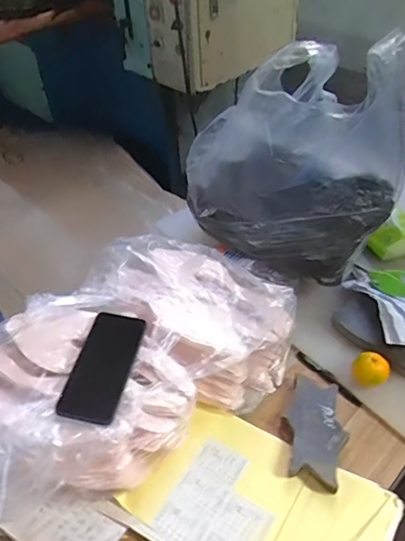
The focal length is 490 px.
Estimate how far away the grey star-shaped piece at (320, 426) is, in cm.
73.5
